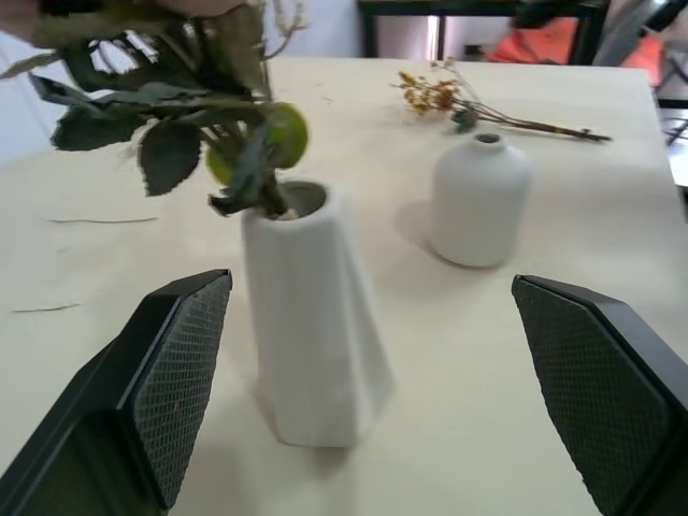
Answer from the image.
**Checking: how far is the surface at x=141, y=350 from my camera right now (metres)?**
About 0.065 m

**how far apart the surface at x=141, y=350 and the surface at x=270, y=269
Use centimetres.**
About 10.2 cm

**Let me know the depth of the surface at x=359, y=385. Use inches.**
About 8.1 in

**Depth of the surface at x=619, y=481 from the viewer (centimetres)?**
About 6.5 cm

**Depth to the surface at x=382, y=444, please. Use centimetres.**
About 22.7 cm

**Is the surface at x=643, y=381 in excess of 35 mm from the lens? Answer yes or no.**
Yes

